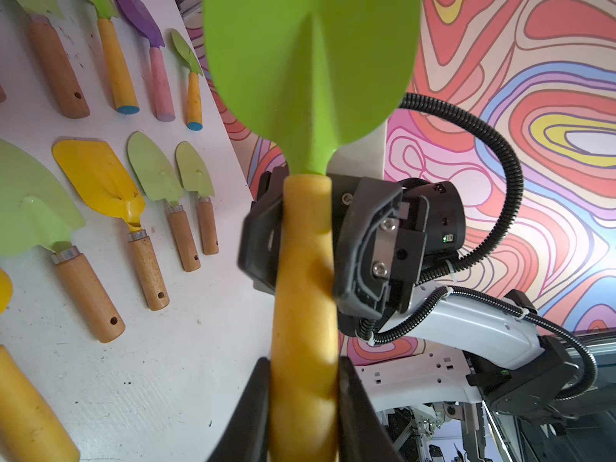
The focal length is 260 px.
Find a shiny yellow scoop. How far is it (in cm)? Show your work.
Position in the image: (89, 162)
Opposite edges: (81, 197), (125, 168)
Span in pixels = √((125 - 81)² + (197 - 168)²) = 53 px
Real span ≈ 5.3 cm
Depth = focal length · real span / span in pixels = 260 · 5.3 / 53 = 26.0 cm
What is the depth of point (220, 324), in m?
0.404
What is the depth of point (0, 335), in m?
0.185
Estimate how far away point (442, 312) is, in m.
0.285
